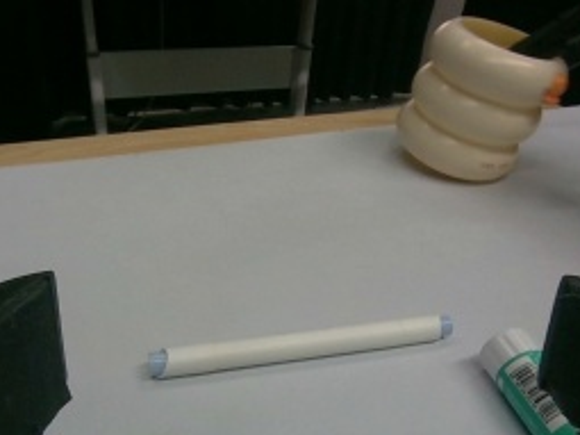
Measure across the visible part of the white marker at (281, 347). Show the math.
Real size ≈ 14.8 cm
Edge pixels: (148, 366), (450, 325)
Size in pixels = sqrt((450 - 148)^2 + (366 - 325)^2) = 305 px
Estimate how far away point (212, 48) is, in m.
1.720
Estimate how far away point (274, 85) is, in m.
1.900
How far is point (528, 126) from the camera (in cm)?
37.1
